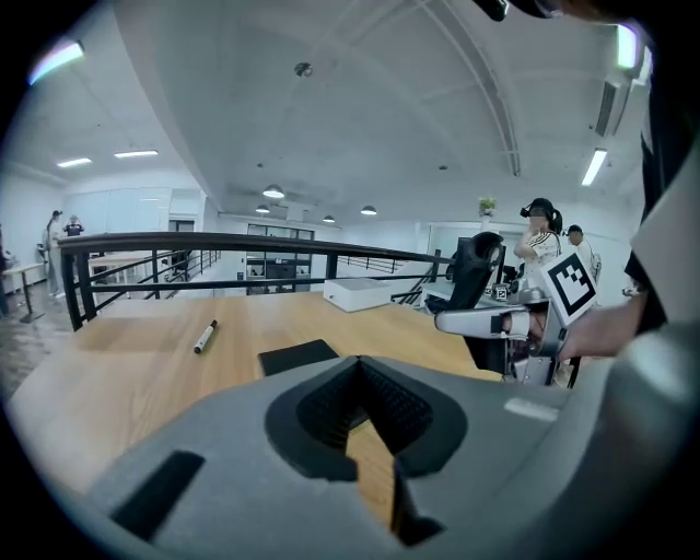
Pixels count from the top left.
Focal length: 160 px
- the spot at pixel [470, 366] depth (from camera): 0.3 m
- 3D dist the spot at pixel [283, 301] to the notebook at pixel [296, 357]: 0.4 m
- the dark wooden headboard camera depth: not visible
